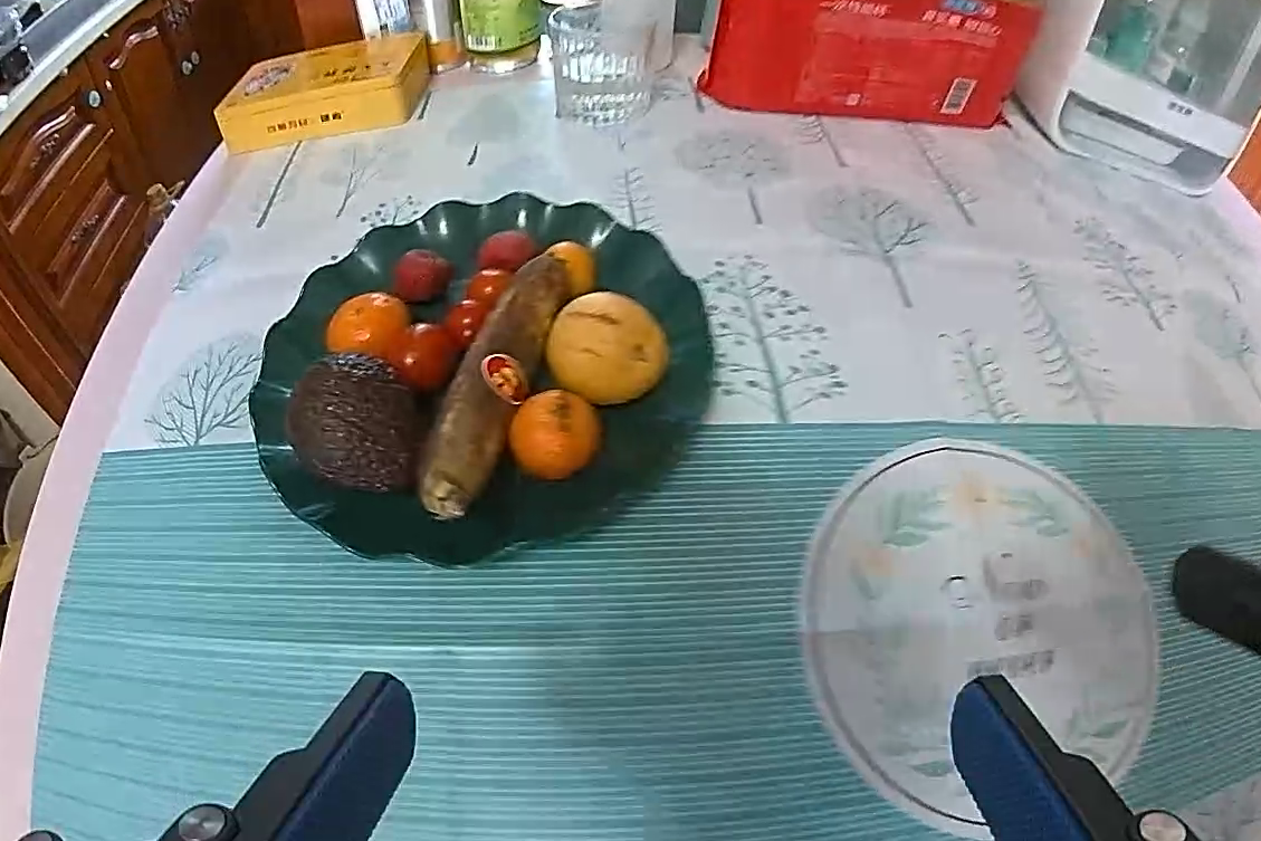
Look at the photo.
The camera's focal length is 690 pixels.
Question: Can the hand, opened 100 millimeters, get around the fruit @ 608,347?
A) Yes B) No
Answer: A)

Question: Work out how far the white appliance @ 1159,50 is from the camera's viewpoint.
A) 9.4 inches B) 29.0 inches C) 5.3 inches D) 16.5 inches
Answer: D)

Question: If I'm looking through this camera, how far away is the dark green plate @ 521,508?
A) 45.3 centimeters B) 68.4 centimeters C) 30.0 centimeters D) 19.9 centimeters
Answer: C)

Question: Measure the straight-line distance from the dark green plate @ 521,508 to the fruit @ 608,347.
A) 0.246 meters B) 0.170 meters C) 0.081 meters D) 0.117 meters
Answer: C)

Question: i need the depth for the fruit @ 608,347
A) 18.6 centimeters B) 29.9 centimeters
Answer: B)

